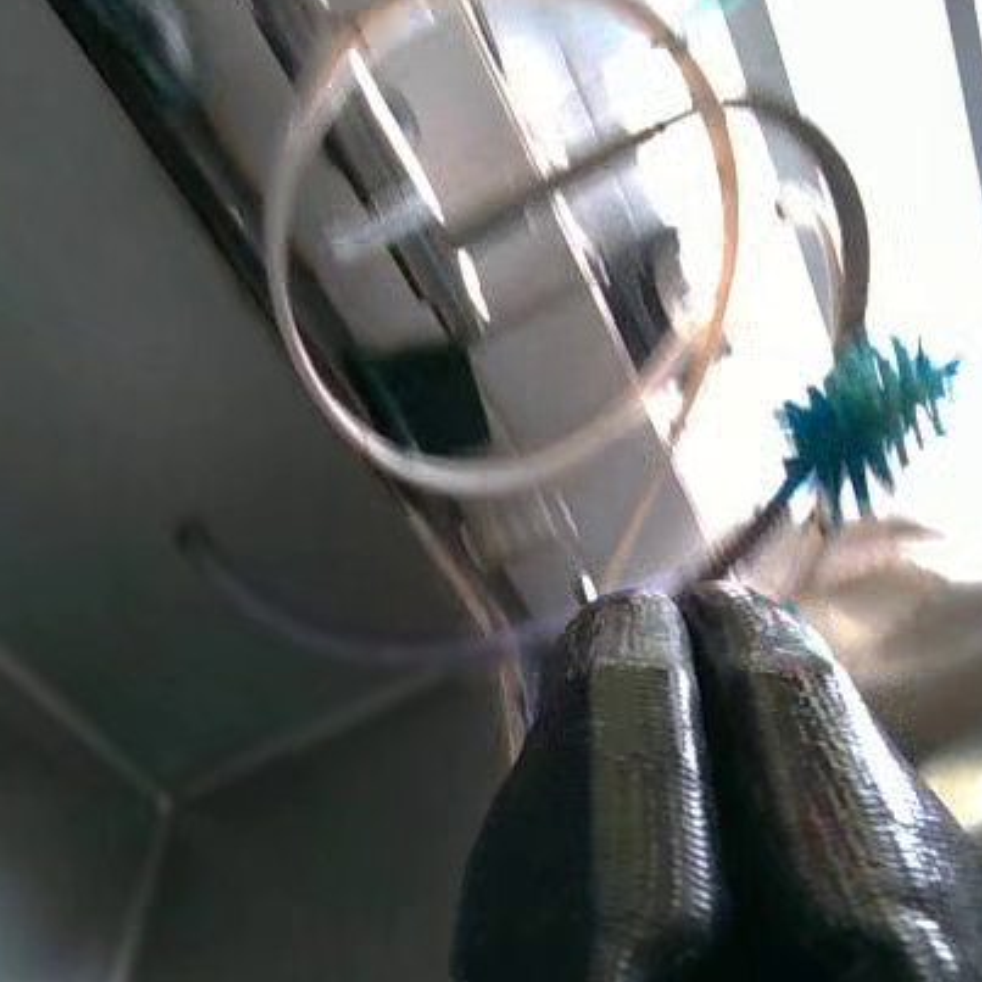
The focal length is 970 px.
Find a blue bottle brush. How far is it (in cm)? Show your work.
Pixel: (863, 415)
Edge pixels: (801, 489), (923, 350)
Size in the image = √((923 - 801)² + (489 - 350)²) = 185 px
Actual size ≈ 7.7 cm
Depth = focal length × actual size / size in the image = 970 × 7.7 / 185 = 40.4 cm
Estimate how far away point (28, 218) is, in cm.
39.7
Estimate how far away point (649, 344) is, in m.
0.55
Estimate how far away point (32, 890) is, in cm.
46.1
